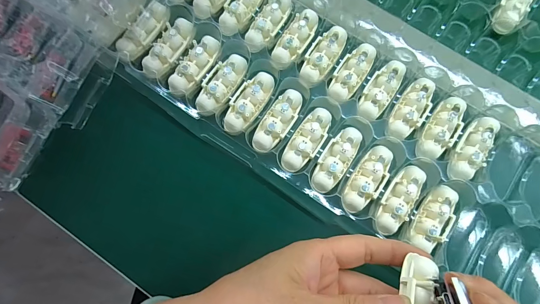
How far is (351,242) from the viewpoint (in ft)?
0.630

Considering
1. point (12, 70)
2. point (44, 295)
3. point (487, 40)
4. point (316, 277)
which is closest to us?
point (316, 277)

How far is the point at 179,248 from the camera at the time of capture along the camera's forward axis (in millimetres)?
273

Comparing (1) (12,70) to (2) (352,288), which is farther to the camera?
(1) (12,70)

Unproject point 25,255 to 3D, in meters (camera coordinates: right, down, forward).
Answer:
(-0.841, 0.354, 1.006)

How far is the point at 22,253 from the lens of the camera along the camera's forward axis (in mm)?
1008

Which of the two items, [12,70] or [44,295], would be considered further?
[44,295]

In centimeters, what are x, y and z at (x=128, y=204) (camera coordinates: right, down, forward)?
(-13.4, 5.0, 27.6)

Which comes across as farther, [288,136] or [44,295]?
[44,295]

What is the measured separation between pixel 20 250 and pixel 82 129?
109.6 centimetres

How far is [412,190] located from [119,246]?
263 mm

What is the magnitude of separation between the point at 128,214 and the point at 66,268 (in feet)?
3.663

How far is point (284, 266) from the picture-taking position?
0.562 ft

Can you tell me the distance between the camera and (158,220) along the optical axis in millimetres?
278

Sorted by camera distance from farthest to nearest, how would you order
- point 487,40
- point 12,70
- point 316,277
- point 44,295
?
1. point 44,295
2. point 487,40
3. point 12,70
4. point 316,277

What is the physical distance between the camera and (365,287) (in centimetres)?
18.8

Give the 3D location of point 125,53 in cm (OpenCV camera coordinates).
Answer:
(-12.4, -8.5, 25.1)

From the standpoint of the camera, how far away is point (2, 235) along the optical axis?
100.4 cm

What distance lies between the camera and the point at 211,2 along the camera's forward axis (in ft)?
0.919

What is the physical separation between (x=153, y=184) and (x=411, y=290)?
0.747ft

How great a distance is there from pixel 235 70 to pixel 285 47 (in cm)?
5.0

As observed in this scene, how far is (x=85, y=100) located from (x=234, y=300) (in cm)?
20.3

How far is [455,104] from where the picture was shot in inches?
9.96
